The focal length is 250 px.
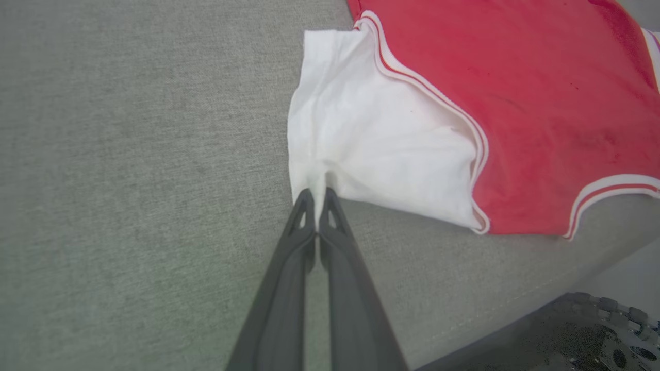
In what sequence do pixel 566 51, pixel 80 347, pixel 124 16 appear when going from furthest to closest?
pixel 566 51
pixel 124 16
pixel 80 347

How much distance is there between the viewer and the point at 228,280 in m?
0.119

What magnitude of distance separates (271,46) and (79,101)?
112 mm

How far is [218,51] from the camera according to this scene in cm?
15.4

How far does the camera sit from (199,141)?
13.4 centimetres

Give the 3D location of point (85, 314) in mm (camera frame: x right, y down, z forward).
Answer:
(-107, 61, 105)

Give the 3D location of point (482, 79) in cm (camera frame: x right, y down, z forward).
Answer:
(11.8, -7.5, 18.9)

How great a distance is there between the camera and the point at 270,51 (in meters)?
0.161

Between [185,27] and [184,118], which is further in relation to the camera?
[185,27]

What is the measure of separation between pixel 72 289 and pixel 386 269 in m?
0.150

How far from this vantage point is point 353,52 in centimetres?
15.1

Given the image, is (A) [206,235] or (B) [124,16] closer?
(A) [206,235]

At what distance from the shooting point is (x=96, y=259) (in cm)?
11.1

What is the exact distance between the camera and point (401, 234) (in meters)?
0.144

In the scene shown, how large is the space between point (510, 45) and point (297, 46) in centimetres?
18.7

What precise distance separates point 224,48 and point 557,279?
0.267m

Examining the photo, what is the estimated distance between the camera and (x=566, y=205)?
6.67 inches

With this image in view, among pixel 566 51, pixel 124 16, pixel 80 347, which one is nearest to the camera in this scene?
pixel 80 347

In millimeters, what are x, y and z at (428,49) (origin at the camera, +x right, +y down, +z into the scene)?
(74, -96, 185)

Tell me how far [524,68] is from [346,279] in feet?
0.802

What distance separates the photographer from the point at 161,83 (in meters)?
0.141

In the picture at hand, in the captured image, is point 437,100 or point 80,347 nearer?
point 80,347

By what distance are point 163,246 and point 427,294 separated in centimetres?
14.0
